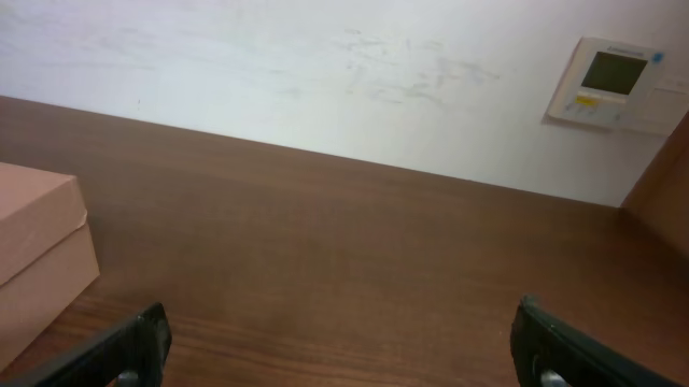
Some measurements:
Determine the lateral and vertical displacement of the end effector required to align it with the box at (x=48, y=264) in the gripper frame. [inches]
left 8.1 / down 3.0
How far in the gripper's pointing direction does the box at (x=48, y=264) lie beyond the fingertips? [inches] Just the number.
5.0
